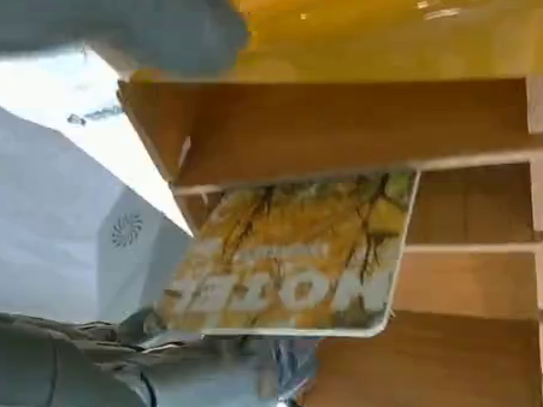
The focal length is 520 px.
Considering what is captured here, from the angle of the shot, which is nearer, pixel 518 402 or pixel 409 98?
pixel 409 98

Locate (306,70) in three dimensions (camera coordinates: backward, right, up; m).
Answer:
(-0.120, 0.007, 0.030)

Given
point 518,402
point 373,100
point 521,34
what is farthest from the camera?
point 518,402

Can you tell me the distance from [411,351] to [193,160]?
12.7cm

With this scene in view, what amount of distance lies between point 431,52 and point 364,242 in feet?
0.13

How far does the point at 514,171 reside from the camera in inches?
5.42

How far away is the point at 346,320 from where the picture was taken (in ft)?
0.30

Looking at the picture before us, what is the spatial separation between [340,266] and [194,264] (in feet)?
0.13

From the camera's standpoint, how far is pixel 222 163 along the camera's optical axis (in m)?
0.15

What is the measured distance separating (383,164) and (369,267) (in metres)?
0.03

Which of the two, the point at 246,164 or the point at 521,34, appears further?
the point at 246,164

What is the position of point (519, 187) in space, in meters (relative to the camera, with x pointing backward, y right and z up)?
(-0.135, 0.060, 0.004)

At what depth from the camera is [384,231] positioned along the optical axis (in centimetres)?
10.8

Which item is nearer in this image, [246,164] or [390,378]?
[246,164]

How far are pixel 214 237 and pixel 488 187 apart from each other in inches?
2.75

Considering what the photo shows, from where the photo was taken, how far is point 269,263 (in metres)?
0.11

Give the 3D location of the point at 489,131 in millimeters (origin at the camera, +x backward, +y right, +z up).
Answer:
(-118, 46, 15)

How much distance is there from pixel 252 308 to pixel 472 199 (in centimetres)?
6.9

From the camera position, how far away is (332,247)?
110mm

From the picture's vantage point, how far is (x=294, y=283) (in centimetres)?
10.4

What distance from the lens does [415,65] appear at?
0.353 ft

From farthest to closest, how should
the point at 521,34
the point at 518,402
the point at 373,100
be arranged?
1. the point at 518,402
2. the point at 373,100
3. the point at 521,34

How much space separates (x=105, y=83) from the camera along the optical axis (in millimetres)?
207
